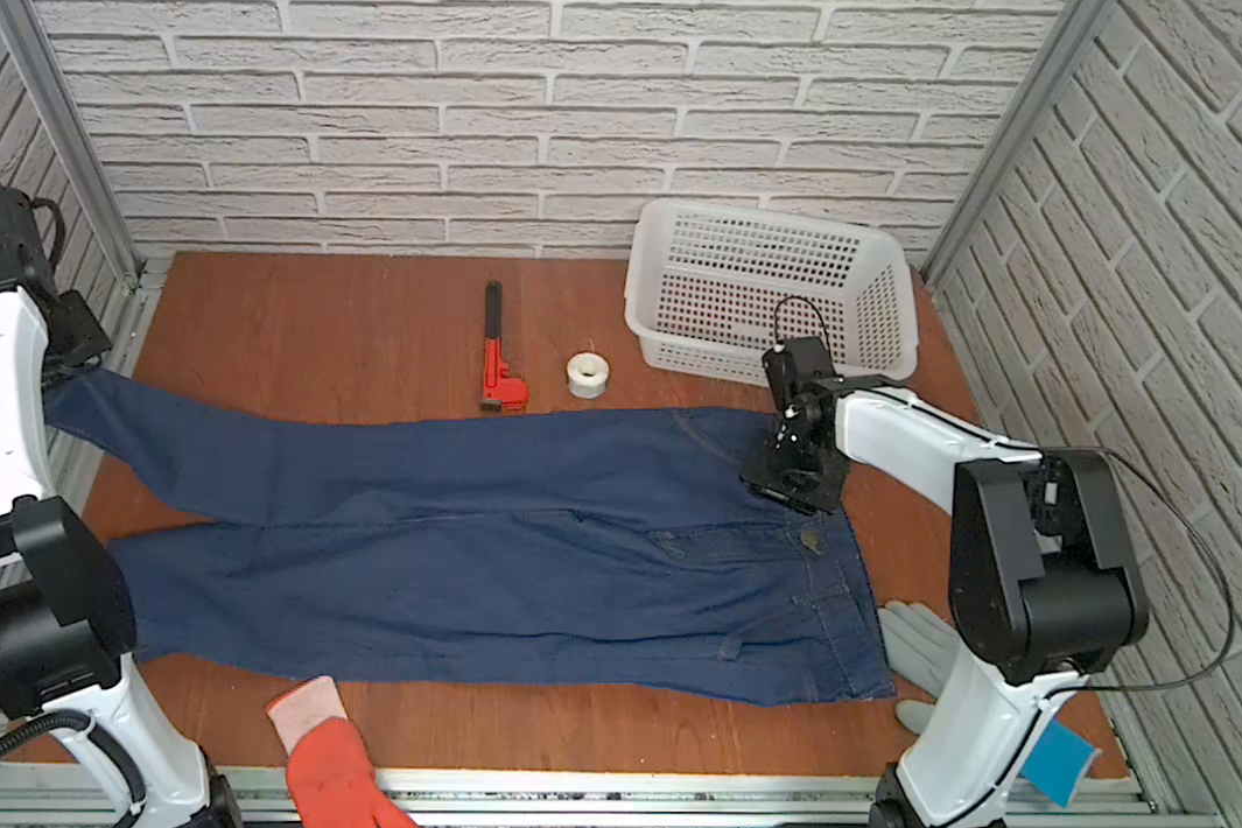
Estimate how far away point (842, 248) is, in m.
1.18
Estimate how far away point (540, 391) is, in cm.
110.4
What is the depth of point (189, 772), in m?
0.64
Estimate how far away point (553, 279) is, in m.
1.24
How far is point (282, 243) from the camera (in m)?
1.23
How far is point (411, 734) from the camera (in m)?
0.83
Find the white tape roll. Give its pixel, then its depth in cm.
(589, 376), 110.0 cm
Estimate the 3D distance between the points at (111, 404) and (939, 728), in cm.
80.5
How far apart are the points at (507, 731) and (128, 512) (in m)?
0.49
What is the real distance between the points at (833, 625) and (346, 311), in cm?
72.6
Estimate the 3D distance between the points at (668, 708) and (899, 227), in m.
0.79
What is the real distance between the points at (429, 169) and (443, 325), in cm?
21.6
